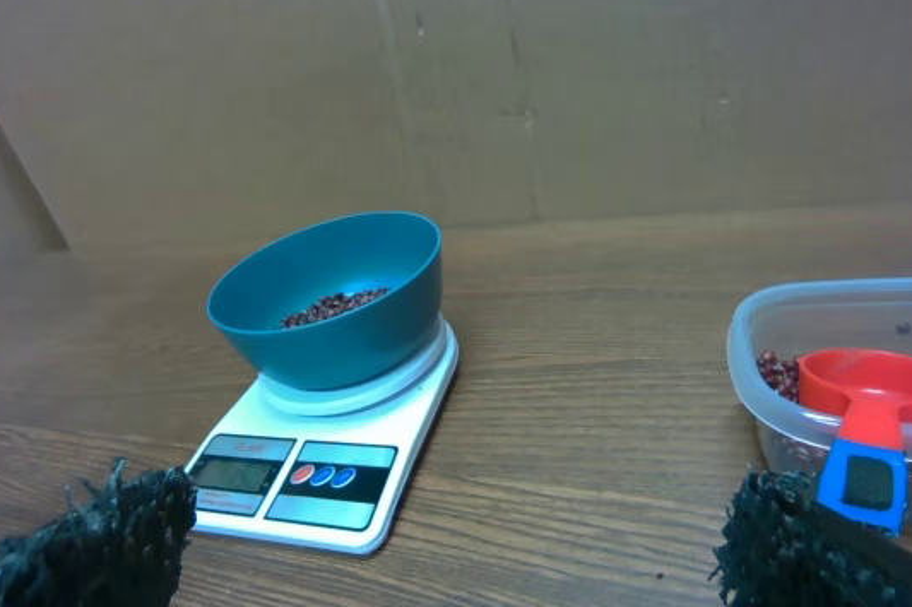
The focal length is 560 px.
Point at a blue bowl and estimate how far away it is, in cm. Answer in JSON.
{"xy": [365, 250], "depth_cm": 46.7}
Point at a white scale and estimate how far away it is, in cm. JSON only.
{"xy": [302, 464], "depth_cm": 34.4}
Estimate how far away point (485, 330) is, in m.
0.471
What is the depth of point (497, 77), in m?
0.577
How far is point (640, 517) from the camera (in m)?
0.289
